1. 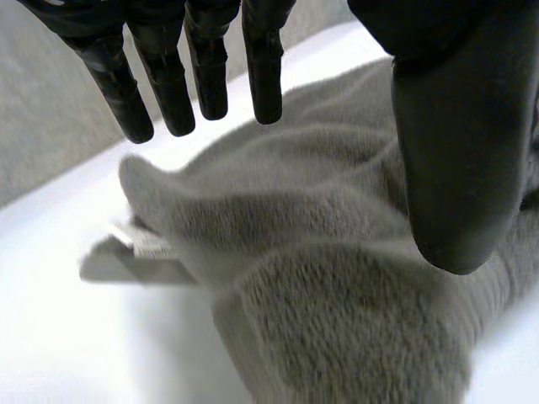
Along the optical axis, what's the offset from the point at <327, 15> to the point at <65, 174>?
about -0.344 m
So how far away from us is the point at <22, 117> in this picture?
about 0.531 m
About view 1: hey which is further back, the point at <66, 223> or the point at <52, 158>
the point at <52, 158>
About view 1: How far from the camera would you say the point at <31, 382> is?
about 0.239 m
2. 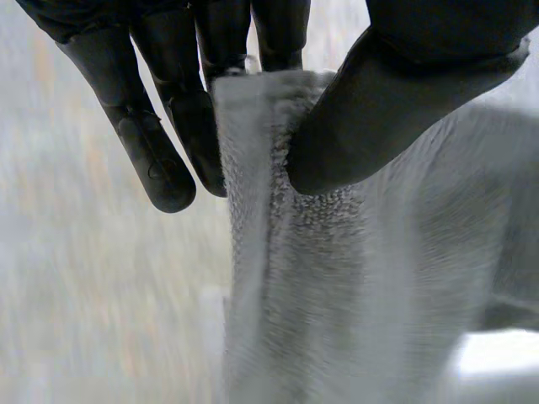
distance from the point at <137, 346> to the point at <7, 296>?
about 0.177 m
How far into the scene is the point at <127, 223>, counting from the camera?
about 0.481 m
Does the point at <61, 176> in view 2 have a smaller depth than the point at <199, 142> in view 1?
yes
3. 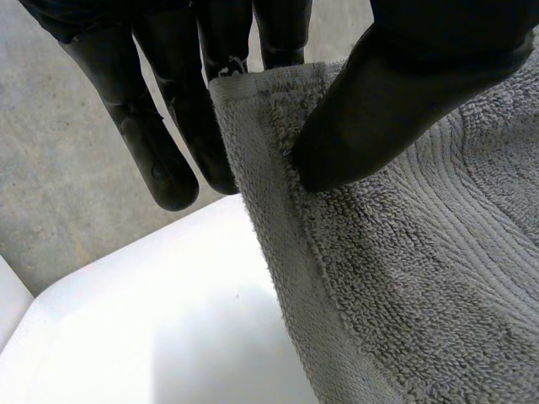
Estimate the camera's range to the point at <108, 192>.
about 0.511 m
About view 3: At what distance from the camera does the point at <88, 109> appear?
about 0.477 m
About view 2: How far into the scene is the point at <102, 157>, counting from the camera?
about 0.480 m
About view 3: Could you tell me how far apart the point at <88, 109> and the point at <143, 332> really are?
about 0.349 m
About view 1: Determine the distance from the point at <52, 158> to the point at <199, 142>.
about 0.270 m
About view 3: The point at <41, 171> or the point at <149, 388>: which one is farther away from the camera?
the point at <41, 171>
